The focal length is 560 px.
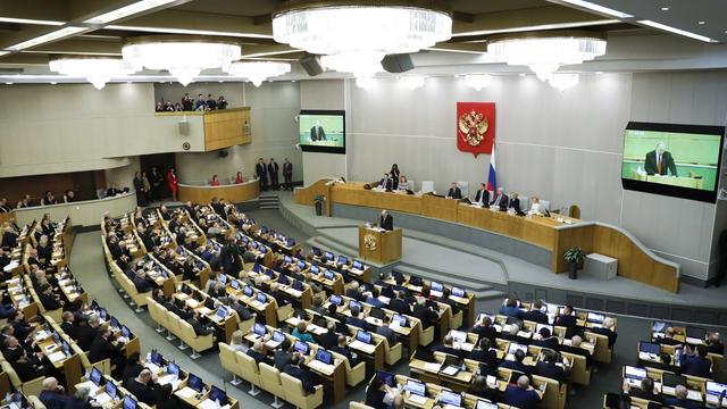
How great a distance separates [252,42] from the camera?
1070 centimetres

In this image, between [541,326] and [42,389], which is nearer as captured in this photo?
[42,389]

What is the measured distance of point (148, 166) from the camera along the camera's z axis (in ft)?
83.0

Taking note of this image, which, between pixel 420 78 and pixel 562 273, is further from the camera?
pixel 420 78

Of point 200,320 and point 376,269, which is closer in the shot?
point 200,320

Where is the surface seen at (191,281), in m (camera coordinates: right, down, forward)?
(-4.43, 1.97, 14.30)

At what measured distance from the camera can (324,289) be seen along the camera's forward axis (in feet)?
45.3

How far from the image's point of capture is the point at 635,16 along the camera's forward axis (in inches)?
225

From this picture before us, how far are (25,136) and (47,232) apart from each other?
477 cm

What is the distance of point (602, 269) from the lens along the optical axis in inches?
551

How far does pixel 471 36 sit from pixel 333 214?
38.3 ft

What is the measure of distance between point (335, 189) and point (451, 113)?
511cm

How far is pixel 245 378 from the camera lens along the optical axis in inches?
393

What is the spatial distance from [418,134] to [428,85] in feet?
6.06

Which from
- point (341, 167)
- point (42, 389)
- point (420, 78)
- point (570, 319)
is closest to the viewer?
point (42, 389)

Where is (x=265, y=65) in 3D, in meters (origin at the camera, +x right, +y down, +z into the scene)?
(-2.35, -3.33, 13.28)

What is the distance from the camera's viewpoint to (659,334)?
1041 cm

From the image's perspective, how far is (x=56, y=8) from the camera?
545cm

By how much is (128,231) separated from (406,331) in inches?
456

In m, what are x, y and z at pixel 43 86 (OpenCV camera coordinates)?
(-11.83, -4.35, 20.53)

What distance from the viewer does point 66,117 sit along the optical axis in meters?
21.0

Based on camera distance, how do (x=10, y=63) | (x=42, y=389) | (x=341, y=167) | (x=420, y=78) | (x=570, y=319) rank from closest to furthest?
(x=42, y=389) → (x=570, y=319) → (x=10, y=63) → (x=420, y=78) → (x=341, y=167)

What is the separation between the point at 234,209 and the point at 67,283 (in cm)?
788
